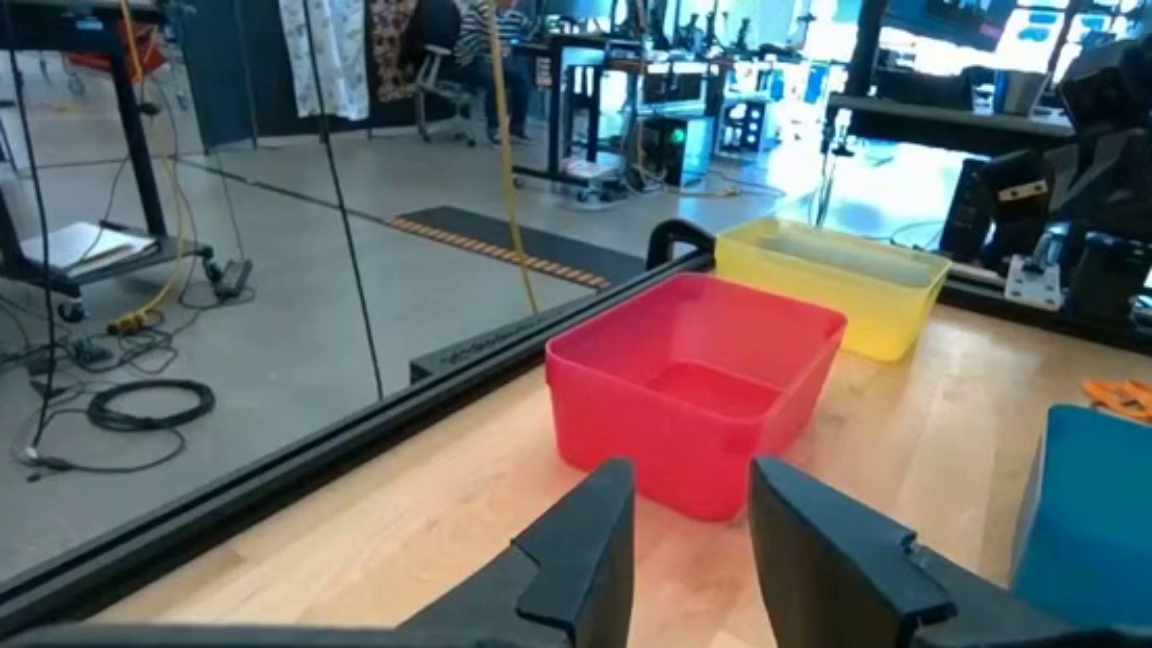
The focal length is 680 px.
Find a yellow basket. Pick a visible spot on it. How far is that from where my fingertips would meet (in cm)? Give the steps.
Where the fingertips would meet: pixel (695, 500), depth ≈ 11.0 cm
Yellow basket: pixel (842, 288), depth ≈ 54.6 cm
Ahead = object depth − fingertip depth = 54.6 − 11.0 = 43.6 cm
Right of the fingertips ≈ 16.0 cm
Down from the fingertips ≈ -9.5 cm
Straight-line distance = √(ahead² + right² + down²) = √(43.6² + 16.0² + (-9.5)²) = 47.4 cm
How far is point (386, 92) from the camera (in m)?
4.578
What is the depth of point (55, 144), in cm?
336.3
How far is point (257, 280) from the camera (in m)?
2.866
